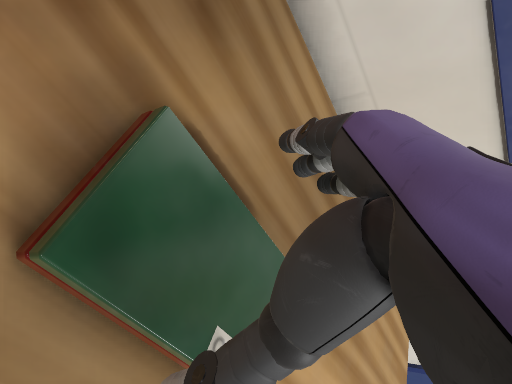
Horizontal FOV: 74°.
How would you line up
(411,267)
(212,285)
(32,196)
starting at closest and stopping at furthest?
(411,267)
(32,196)
(212,285)

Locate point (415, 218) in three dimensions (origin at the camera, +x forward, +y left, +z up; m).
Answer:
(0.068, -0.032, -0.005)

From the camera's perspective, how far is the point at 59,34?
164 mm

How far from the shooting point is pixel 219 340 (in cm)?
19.4

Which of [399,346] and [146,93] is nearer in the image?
[146,93]

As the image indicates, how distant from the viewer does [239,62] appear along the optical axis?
28.5cm

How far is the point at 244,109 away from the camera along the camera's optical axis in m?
0.28

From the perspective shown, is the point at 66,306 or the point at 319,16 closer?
the point at 66,306

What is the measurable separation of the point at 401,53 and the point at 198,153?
315 millimetres

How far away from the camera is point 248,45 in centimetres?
30.0

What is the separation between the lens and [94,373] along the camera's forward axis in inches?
6.26

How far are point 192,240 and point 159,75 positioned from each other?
10.7 cm

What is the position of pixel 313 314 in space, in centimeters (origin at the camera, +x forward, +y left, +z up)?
(8.8, -1.5, -3.2)

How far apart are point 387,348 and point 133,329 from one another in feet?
1.54

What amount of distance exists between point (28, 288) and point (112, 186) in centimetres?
5.4

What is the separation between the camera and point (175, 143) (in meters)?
0.18

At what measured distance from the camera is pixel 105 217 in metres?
0.15

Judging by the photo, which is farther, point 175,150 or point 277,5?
point 277,5

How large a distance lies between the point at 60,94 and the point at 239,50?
0.546 feet

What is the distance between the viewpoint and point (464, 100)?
410 millimetres

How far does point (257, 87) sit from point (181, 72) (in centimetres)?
9.2

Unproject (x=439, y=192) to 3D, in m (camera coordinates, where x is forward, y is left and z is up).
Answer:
(0.068, -0.037, 0.000)

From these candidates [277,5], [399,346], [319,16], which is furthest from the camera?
[399,346]
